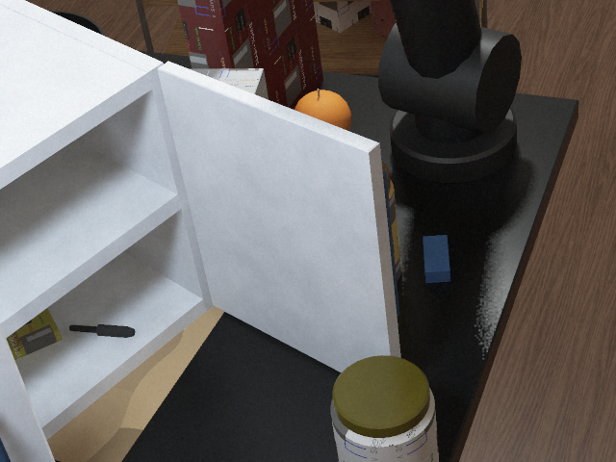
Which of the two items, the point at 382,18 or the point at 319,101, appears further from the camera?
the point at 382,18

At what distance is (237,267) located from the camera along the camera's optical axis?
45.44 inches

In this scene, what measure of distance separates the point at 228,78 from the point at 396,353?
345mm

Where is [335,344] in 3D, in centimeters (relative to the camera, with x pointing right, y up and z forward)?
(2.5, -10.3, 111.9)

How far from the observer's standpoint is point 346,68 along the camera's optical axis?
2.153 meters

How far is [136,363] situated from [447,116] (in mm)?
414

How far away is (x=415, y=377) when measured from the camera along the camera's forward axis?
1002 mm

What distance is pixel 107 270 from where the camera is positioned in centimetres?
126.8

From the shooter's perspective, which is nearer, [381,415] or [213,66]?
[381,415]

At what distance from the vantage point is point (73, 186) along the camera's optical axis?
1159mm

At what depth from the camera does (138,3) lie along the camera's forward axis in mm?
2118

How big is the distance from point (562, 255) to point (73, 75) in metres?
1.310

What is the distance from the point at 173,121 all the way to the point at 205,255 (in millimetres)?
159

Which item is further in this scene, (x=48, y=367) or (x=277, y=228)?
(x=48, y=367)

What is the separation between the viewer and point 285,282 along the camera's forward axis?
1.113m

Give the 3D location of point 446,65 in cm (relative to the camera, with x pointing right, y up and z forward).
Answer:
(14.1, 16.9, 125.4)

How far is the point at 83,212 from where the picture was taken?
1127 millimetres
